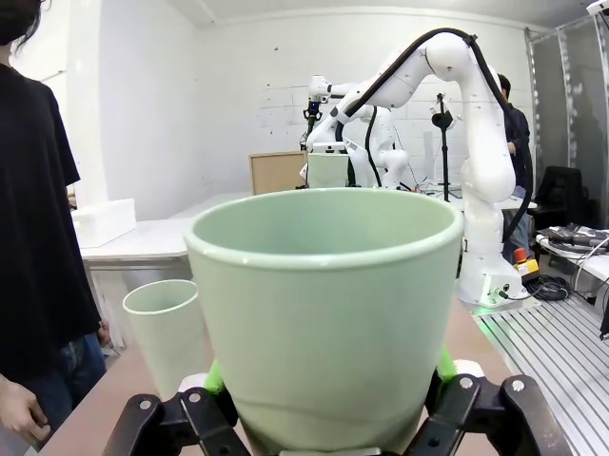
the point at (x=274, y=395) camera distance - 8 cm
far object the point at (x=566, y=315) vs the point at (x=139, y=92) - the point at (x=139, y=92)
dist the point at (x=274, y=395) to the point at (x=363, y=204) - 8 cm
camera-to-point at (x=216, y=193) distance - 360 cm
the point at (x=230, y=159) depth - 355 cm
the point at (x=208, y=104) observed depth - 340 cm
